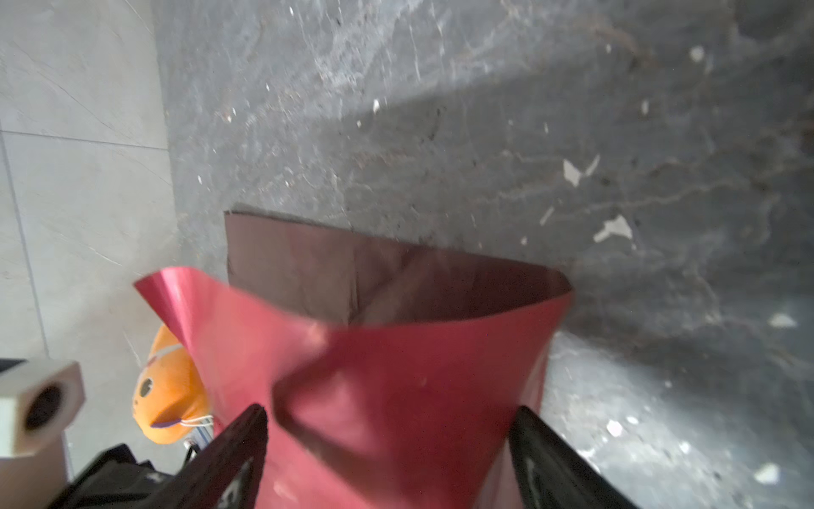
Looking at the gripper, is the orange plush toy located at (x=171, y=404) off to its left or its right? left
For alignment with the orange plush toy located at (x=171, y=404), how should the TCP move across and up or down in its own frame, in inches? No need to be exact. left by 11; down by 9
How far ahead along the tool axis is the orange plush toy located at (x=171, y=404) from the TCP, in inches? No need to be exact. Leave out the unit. 7
